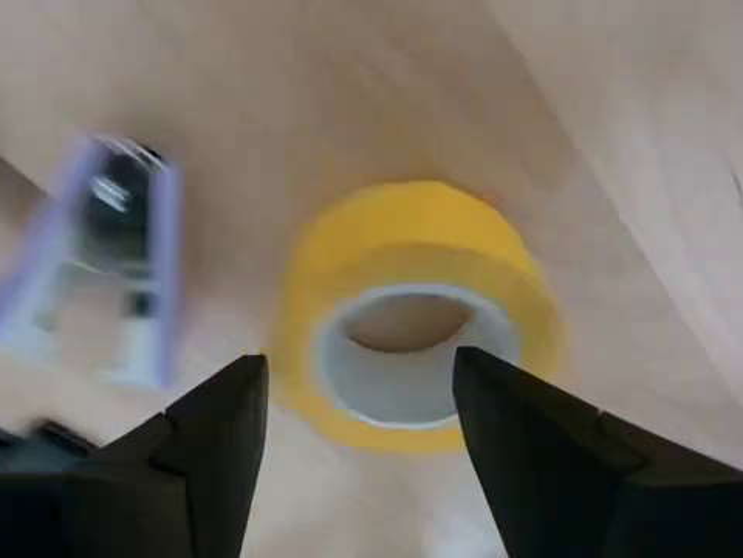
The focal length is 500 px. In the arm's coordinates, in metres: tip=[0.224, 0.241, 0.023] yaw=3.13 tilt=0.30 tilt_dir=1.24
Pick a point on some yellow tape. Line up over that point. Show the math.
Yellow tape: pixel (410, 234)
Spot straight below the gripper: (361, 300)
Gap right in the picture ≈ 0.008 m
Gap up in the picture ≈ 0.031 m
Picture right, in the arm's axes = (cos(yaw), sin(yaw)) = (cos(3.13), sin(3.13)) = (-1.000, 0.012)
Picture up, in the arm's axes = (-sin(yaw), cos(yaw)) = (-0.012, -1.000)
Move = gap right · picture right + gap up · picture up = 0.008 · (-1.000, 0.012) + 0.031 · (-0.012, -1.000) = (-0.008, -0.031) m
New position = tip + move = (0.224, 0.241) + (-0.008, -0.031) = (0.216, 0.210) m
Distance to move = √((-0.008)² + (-0.031)²) = 0.032 m
Already lined up (within 0.02 m)? 0.032 ≥ 0.02, so no
